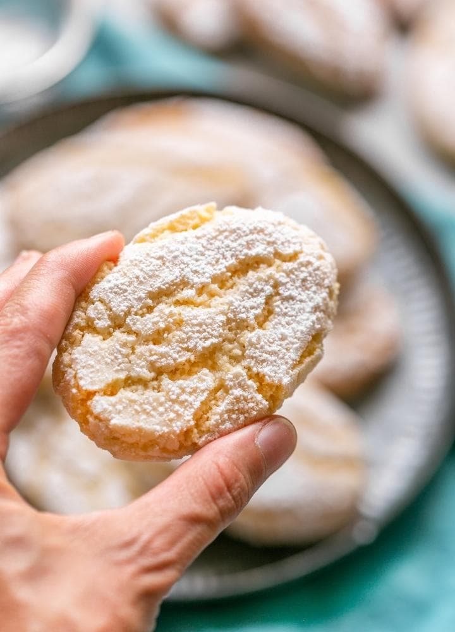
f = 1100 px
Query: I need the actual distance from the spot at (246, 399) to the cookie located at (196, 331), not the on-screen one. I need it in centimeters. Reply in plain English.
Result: Around 2.0 cm, point to point.
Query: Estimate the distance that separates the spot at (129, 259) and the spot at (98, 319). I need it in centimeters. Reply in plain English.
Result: 1.7 cm or so.
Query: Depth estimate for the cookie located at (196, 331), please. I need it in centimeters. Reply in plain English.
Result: Somewhere near 26.4 cm.
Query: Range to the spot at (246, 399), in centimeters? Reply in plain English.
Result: It's 26.3 cm away.
